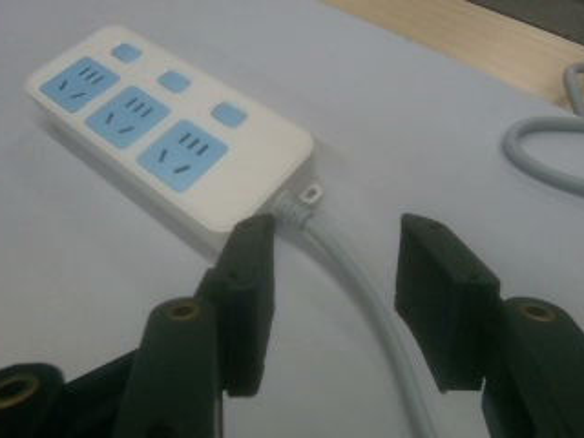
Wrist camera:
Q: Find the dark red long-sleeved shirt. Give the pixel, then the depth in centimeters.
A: no dark red long-sleeved shirt visible
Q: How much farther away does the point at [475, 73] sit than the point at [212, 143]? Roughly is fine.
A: 5 centimetres
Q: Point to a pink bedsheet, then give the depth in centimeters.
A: pink bedsheet not visible
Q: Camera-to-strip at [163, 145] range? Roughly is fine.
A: 20 centimetres
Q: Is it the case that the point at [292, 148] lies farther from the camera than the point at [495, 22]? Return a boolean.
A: false
